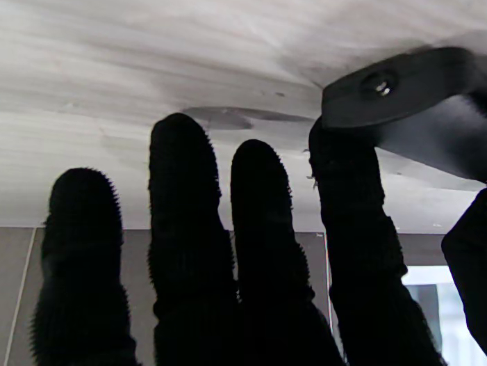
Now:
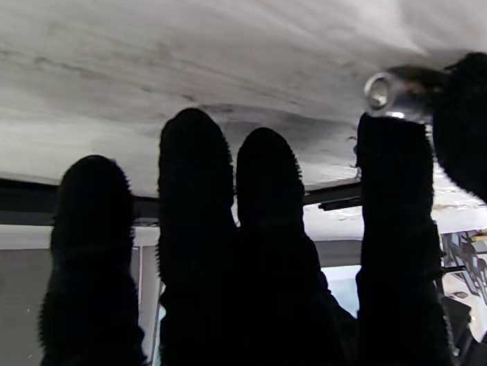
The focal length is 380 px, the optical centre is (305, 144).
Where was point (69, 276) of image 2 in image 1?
on the gripper
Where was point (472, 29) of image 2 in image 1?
moved
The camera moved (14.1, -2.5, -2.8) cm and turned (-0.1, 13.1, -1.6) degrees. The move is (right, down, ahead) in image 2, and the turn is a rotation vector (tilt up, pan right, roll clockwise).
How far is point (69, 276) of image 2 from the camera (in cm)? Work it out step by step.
Same point in image 1: it moves with the camera, so can't triangulate
Estimated depth ≈ 9.3 cm
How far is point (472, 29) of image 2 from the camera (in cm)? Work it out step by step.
Same point in image 1: it moved, so can't triangulate
Estimated depth ≈ 7.2 cm
